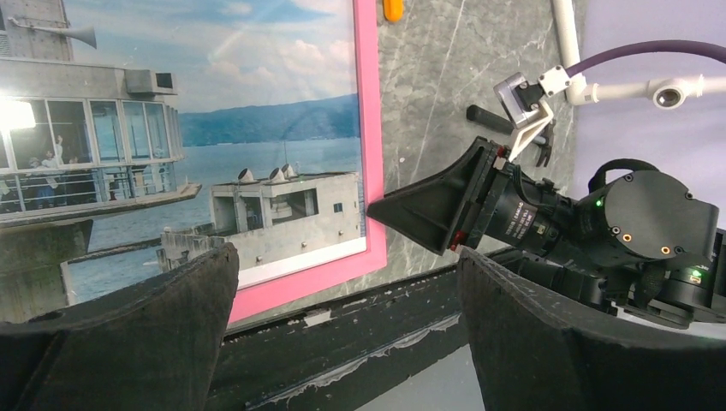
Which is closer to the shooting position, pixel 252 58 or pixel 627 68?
pixel 252 58

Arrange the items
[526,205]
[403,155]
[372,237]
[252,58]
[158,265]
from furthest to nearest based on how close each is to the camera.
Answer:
1. [403,155]
2. [372,237]
3. [526,205]
4. [252,58]
5. [158,265]

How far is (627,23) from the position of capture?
27.50 inches

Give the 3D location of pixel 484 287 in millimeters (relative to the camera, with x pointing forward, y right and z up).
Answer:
(114, 38, -25)

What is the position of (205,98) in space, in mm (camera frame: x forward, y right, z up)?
(251, -107, 74)

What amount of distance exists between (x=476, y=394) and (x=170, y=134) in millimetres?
547

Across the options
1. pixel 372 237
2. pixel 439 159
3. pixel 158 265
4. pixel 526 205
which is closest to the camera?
pixel 158 265

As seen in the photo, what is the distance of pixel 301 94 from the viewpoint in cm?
30.0

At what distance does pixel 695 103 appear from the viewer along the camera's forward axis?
63.8 cm

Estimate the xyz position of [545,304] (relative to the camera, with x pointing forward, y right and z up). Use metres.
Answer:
(0.088, 0.044, -0.023)

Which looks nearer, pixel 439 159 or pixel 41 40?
pixel 41 40

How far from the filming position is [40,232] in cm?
20.2

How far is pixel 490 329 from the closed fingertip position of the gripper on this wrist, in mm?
63

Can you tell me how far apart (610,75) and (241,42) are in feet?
2.49

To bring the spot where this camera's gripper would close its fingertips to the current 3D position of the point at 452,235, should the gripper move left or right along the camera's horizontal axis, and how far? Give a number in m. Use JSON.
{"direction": "right", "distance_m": 0.083}

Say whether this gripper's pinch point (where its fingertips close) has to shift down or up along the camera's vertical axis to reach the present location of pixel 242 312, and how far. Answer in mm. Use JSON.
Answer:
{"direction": "down", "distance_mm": 60}

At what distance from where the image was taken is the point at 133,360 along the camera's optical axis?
0.261 ft

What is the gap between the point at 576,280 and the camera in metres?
0.51

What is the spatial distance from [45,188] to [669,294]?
416 millimetres

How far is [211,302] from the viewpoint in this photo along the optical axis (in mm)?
120

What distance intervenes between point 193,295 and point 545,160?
636mm

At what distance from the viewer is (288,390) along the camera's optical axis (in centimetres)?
32.8

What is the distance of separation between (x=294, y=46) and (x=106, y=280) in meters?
0.21

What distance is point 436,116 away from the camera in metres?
0.43

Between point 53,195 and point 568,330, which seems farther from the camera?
point 53,195

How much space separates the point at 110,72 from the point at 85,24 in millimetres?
27

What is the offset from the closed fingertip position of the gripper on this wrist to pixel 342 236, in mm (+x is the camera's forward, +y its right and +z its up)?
(192, -12, -9)
